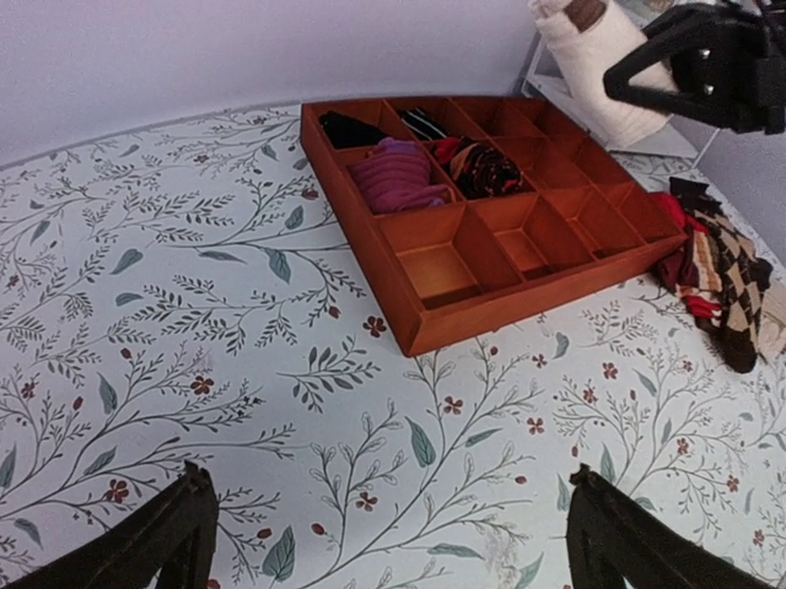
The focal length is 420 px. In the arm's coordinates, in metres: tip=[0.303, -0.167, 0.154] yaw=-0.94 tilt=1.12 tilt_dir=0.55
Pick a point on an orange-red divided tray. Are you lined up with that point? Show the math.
Orange-red divided tray: at (457, 270)
Where the gripper would land if lowered straight down: (344, 539)
Gap right in the picture ≈ 0.082 m
Gap up in the picture ≈ 0.209 m
Picture right, in the arm's axes = (cos(yaw), sin(yaw)) = (cos(-0.94), sin(-0.94)) = (0.590, -0.808)
Picture up, in the arm's axes = (-sin(yaw), cos(yaw)) = (0.808, 0.590)
Move = gap right × picture right + gap up × picture up = 0.082 × (0.590, -0.808) + 0.209 × (0.808, 0.590) = (0.217, 0.057) m
New position = tip + move = (0.303, -0.167) + (0.217, 0.057) = (0.520, -0.110) m
Distance to move = √(0.217² + 0.057²) = 0.224 m
Lined up (within 0.02 m)? 0.224 ≥ 0.02, so no
